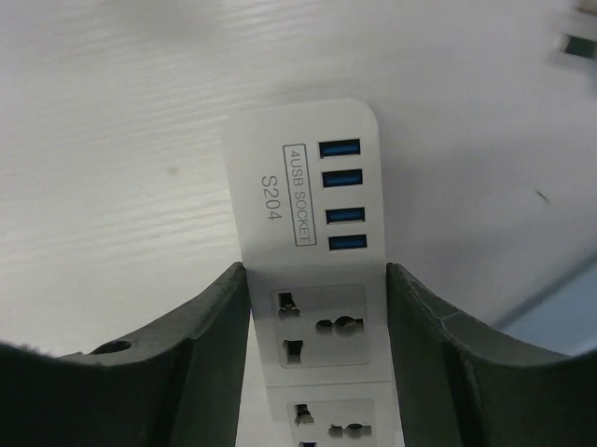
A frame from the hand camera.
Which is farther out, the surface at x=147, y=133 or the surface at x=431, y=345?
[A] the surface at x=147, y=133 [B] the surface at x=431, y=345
A
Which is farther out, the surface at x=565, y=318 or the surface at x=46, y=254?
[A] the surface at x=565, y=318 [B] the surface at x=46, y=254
B
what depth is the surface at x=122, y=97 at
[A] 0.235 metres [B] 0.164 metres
B
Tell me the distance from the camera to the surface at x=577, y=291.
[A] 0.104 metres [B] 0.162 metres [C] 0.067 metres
B
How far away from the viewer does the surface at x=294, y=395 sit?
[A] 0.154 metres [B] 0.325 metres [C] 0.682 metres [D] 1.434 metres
A
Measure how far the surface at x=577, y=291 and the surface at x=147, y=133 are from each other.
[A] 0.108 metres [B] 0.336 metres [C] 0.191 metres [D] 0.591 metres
C
